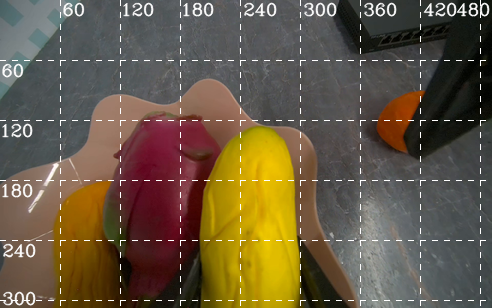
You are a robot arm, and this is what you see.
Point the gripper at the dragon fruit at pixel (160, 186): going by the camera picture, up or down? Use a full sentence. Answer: In the gripper's camera frame, the direction toward the dragon fruit at pixel (160, 186) is up.
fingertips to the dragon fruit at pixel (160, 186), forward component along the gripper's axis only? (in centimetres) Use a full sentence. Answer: Ignoring sideways offset, the dragon fruit at pixel (160, 186) is ahead of the fingertips along the approach axis by 2.1 centimetres.
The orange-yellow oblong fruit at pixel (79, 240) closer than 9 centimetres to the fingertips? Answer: No
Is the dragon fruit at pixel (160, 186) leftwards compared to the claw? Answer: Yes
